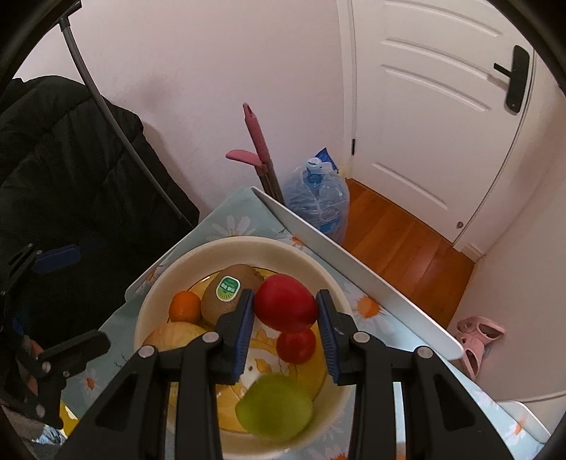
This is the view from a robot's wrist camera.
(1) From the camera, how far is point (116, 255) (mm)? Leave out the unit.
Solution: 341
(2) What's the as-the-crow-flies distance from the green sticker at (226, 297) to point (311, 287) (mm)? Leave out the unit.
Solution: 71
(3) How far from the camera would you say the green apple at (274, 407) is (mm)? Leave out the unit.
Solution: 104
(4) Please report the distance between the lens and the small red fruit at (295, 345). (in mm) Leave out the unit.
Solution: 146
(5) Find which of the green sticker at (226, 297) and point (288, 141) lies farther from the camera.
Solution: point (288, 141)
